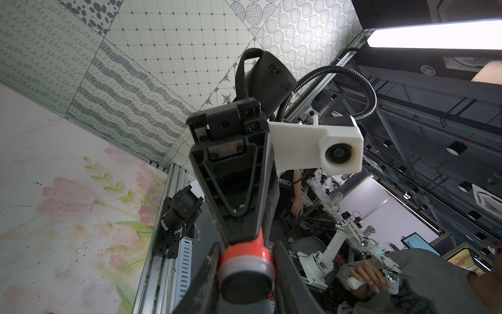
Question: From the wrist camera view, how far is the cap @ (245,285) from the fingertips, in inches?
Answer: 0.8 in

